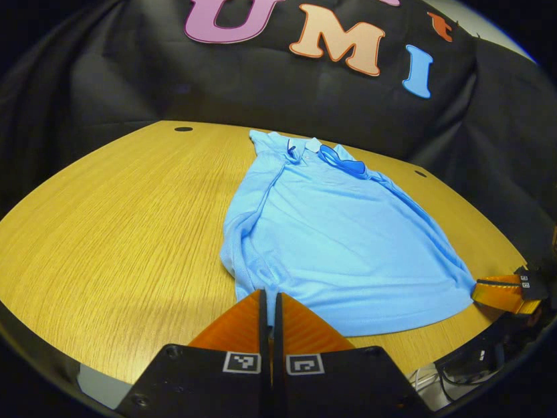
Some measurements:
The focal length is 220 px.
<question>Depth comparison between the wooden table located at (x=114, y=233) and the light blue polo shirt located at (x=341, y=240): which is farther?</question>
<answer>The light blue polo shirt.</answer>
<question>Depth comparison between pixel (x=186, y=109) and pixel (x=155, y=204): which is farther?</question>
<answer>Pixel (x=186, y=109).</answer>
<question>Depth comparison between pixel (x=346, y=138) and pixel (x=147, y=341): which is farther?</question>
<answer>Pixel (x=346, y=138).</answer>
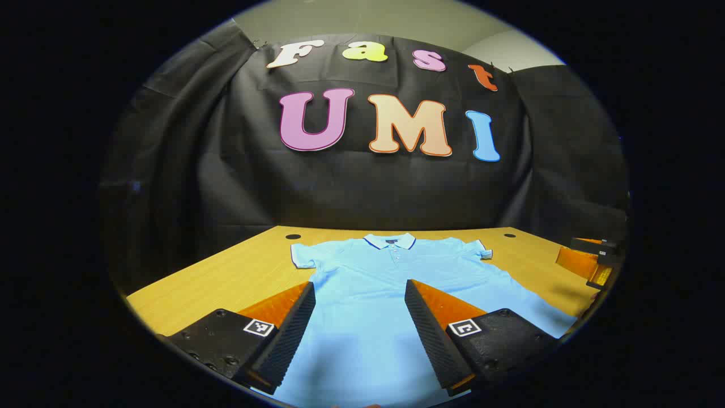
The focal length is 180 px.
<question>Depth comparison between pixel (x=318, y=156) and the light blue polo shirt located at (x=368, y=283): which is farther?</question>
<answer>Pixel (x=318, y=156).</answer>
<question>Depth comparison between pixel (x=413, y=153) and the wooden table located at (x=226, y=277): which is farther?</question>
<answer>Pixel (x=413, y=153).</answer>
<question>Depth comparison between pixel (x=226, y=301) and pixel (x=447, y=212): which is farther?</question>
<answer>Pixel (x=447, y=212).</answer>
